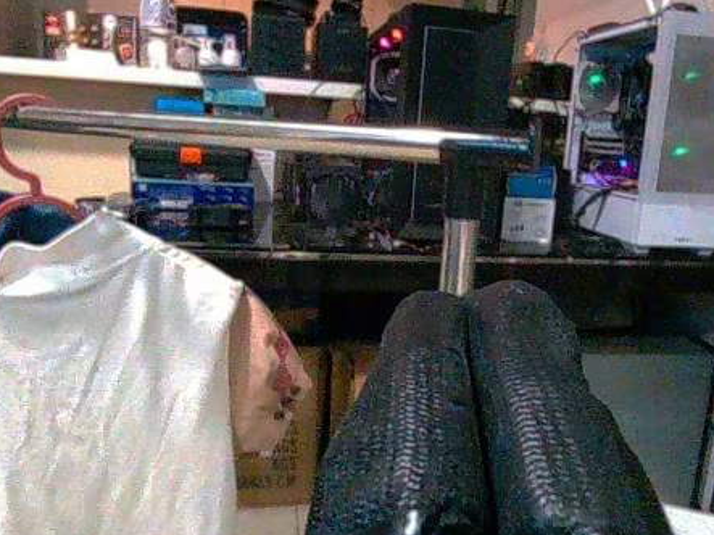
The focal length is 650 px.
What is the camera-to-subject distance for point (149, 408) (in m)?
0.607

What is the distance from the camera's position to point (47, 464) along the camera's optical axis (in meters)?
0.569

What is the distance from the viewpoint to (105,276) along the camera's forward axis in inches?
22.74

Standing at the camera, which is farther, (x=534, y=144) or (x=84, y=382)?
(x=84, y=382)

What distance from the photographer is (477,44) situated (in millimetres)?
1109

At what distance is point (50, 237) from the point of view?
1.931 ft

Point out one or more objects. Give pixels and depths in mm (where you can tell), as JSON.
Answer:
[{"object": "lit computer case", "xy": [663, 128], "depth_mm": 1178}, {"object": "dark desk", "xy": [663, 273]}]

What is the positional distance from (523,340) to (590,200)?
4.432 ft

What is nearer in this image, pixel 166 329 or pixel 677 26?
pixel 166 329

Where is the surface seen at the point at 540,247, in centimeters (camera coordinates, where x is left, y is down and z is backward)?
(-36.1, -4.0, -125.6)

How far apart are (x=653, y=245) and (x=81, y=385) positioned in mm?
1039

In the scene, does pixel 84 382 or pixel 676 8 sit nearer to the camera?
pixel 84 382

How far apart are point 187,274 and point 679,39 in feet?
3.341

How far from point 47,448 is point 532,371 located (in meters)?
0.586

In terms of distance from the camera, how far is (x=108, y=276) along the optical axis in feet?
1.898

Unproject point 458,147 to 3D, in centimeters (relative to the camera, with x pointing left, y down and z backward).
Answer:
(-6.3, -7.5, -40.2)

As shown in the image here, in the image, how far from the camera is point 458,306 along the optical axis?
0.091 meters

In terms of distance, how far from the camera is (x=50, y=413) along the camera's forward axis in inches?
22.31
